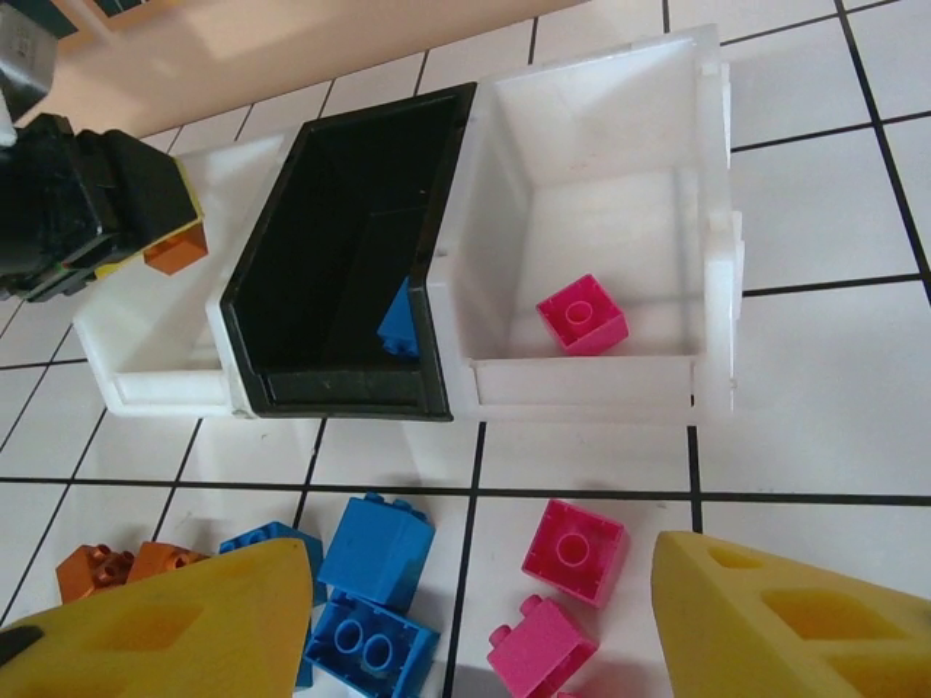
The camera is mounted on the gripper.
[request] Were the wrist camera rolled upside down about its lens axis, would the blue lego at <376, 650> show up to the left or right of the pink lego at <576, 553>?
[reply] Right
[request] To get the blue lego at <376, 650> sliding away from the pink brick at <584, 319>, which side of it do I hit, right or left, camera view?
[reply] Right
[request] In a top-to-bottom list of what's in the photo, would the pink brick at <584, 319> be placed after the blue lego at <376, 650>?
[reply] No
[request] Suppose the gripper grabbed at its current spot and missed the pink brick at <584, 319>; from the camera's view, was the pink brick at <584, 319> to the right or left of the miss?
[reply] Right
